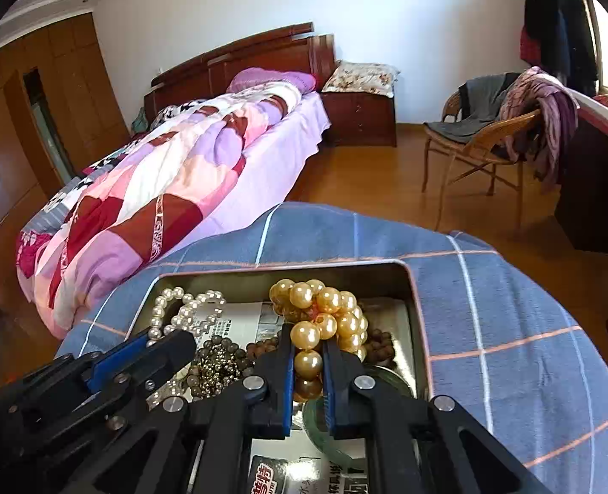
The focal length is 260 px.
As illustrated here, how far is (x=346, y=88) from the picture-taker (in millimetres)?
1578

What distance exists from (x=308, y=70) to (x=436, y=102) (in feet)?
3.478

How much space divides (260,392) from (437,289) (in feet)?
0.521

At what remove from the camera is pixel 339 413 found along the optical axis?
0.066 metres

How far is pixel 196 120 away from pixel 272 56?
0.989m

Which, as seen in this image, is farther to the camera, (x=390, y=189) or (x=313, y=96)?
(x=313, y=96)

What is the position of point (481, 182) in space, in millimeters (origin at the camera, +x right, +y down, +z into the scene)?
(1058, -405, 1270)

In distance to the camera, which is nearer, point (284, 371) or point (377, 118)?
point (284, 371)

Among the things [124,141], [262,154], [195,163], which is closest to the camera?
[195,163]

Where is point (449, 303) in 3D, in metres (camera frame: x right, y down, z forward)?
(0.107, 0.040, 0.169)

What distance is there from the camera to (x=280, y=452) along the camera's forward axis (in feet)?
0.396

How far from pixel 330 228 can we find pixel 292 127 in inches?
45.45

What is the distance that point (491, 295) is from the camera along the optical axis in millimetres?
160

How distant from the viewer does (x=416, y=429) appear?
0.059 metres

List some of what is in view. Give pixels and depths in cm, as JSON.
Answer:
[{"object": "shallow rectangular metal tin", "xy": [417, 311], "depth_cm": 13.1}, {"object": "blue checked cloth-covered worktop", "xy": [515, 332], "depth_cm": 13.4}]

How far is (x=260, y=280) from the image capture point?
0.186 metres

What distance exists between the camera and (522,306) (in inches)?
5.68

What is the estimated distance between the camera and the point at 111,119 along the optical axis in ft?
7.694
